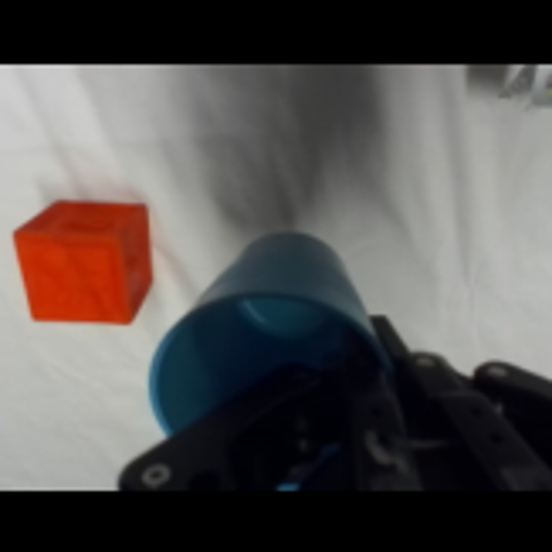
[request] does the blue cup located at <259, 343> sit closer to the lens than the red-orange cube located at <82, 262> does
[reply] Yes
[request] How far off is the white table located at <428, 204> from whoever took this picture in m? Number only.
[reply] 0.263
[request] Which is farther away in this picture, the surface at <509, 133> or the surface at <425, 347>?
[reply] surface at <425, 347>
